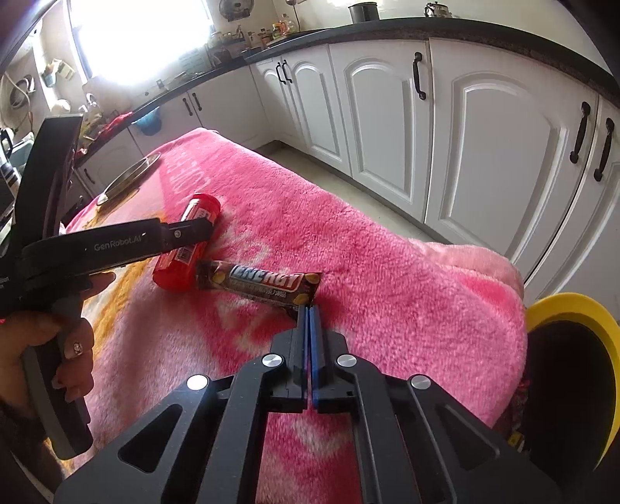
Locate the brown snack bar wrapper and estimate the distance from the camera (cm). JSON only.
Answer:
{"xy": [258, 285], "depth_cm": 13.4}

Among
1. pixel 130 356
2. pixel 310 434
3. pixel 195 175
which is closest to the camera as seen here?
pixel 310 434

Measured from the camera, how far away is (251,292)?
13.5 cm

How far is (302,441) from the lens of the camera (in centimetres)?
8.3

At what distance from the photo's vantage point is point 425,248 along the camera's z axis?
171 millimetres

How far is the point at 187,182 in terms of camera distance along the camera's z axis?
0.288m

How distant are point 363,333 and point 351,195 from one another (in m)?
0.991

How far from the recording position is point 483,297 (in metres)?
0.109

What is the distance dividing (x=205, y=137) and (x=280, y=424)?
1.712 feet

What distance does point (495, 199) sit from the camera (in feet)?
1.408

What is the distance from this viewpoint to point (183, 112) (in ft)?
3.568

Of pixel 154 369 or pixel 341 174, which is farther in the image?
pixel 341 174

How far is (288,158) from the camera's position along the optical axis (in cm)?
142.5

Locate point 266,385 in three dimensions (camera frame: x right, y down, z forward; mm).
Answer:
(-14, 44, 70)

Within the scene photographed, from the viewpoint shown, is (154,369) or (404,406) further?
(154,369)

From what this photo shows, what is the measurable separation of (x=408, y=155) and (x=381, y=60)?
29.9 cm

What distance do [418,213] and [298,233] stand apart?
2.278 feet

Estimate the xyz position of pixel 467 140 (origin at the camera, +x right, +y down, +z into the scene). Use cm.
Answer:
(37.0, -26.4, 41.5)
